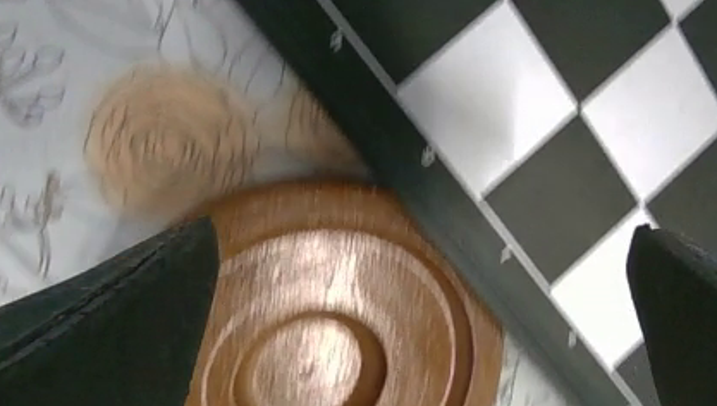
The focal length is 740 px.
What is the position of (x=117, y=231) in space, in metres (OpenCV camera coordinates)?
(-0.057, 0.006, 0.185)

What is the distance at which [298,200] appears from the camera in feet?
0.599

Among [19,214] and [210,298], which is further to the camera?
[19,214]

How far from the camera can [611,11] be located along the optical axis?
0.595 ft

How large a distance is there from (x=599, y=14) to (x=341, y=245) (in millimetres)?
88

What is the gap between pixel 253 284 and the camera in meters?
0.187

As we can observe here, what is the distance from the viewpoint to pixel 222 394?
0.640ft

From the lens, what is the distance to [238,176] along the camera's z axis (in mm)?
189

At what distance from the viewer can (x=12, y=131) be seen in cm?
17.3

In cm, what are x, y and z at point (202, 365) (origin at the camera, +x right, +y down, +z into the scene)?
(-3.8, 4.0, 18.9)

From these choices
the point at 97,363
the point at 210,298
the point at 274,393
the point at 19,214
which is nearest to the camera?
the point at 97,363

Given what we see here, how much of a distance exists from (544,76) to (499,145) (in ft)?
0.068

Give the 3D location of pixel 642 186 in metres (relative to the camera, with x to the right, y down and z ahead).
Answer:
(0.079, -0.004, 0.198)

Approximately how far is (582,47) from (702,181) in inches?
2.26

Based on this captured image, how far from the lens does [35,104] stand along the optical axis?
17.2 centimetres

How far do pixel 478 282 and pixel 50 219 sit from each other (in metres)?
0.106

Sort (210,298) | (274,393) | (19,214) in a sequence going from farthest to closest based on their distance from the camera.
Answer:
(274,393) → (19,214) → (210,298)

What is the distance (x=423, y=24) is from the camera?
17.1 cm

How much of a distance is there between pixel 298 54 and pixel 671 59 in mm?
100

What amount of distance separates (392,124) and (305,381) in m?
0.074

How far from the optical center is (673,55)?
189 millimetres

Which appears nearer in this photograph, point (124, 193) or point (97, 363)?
point (97, 363)

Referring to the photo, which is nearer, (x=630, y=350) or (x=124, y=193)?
(x=124, y=193)
